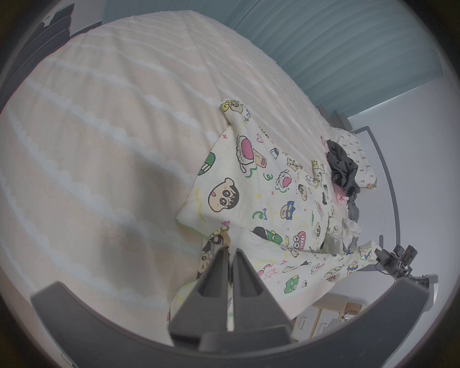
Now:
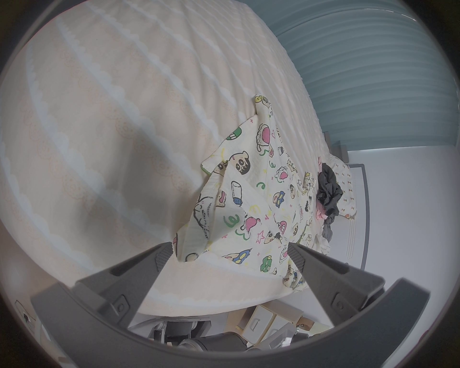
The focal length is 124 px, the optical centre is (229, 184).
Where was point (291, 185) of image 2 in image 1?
[300, 186]
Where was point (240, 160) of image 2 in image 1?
[224, 191]
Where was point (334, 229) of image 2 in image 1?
[359, 205]
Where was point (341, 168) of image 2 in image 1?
[347, 138]
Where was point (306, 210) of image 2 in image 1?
[324, 203]
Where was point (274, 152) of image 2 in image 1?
[267, 160]
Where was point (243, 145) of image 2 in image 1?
[222, 172]
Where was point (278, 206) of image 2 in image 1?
[290, 218]
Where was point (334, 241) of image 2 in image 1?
[363, 217]
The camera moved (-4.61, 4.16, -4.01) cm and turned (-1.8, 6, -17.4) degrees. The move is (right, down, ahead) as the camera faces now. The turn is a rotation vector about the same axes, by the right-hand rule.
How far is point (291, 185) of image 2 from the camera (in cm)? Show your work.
Same point in image 1: (300, 186)
Lens distortion: too large to triangulate
Depth ≈ 35.7 cm
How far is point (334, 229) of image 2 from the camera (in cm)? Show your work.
Same point in image 1: (359, 205)
Lens distortion: too large to triangulate
Depth ≈ 100.4 cm
